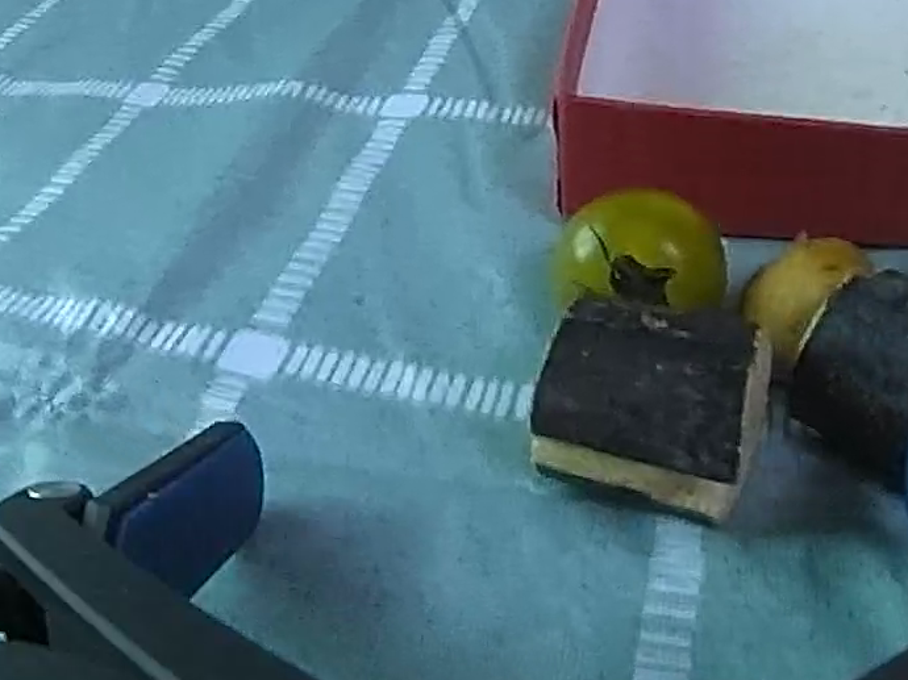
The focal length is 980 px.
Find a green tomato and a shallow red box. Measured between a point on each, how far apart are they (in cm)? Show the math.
Green tomato: pixel (654, 247), depth ≈ 17.9 cm
Shallow red box: pixel (874, 63), depth ≈ 29.4 cm
Gap in the image plane ≈ 9.1 cm
Depth gap = 29.4 − 17.9 = 11.5 cm
Total distance = √(gap in the image plane² + depth gap²) = √(9.1² + 11.5²) = 14.7 cm
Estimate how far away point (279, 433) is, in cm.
17.0
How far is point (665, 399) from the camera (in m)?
0.147
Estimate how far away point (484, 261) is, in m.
0.216
